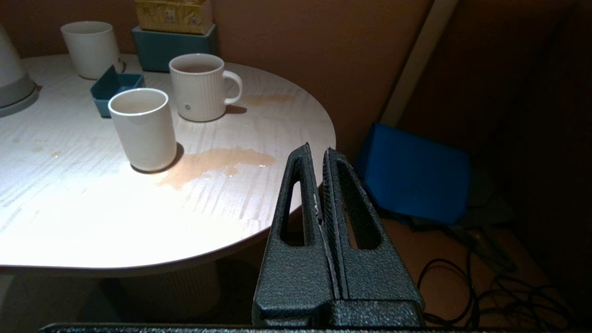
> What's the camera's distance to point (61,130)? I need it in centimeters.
49.1 centimeters.
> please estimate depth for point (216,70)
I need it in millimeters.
497 millimeters.
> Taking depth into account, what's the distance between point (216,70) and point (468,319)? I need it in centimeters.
69.3 centimeters.
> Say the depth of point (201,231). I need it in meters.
0.361 meters.
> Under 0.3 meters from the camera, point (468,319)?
No.
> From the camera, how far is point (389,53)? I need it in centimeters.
78.7 centimeters.
